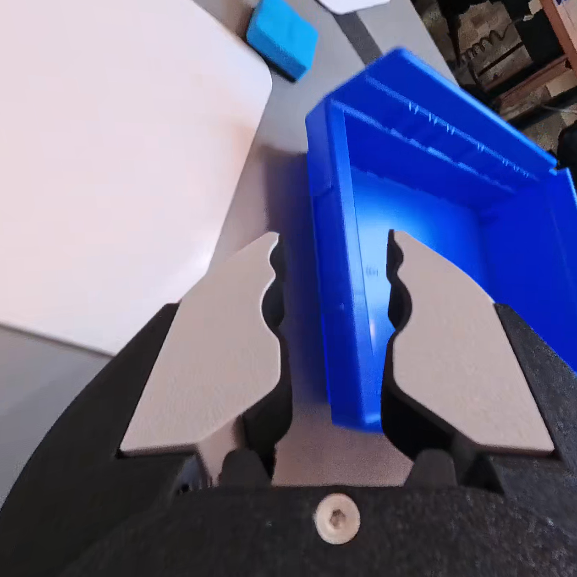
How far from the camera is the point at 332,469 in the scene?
0.778ft

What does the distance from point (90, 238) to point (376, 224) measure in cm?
21.0

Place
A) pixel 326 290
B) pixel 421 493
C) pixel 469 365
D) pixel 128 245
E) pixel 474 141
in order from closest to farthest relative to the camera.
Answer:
pixel 421 493, pixel 469 365, pixel 128 245, pixel 326 290, pixel 474 141

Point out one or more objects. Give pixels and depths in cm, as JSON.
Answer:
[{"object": "small blue eraser", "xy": [280, 34], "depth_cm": 26.3}, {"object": "whiteboard", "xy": [40, 105], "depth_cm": 18.9}]

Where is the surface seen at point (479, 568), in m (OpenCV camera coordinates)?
(0.023, 0.034, 0.045)

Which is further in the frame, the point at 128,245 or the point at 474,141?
the point at 474,141

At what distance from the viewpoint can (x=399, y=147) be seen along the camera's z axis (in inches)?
11.25

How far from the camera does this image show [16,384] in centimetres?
16.6

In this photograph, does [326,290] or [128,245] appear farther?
[326,290]

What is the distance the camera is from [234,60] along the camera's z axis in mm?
260

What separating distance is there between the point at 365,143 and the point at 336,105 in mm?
51

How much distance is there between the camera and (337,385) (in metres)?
0.212

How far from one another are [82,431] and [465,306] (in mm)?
84

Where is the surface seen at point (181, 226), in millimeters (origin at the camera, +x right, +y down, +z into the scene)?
(-59, -35, 215)

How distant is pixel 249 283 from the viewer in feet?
0.337

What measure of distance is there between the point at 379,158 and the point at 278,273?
218 mm

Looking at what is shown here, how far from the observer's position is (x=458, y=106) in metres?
0.249

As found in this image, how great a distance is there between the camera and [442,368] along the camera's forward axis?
7.4cm
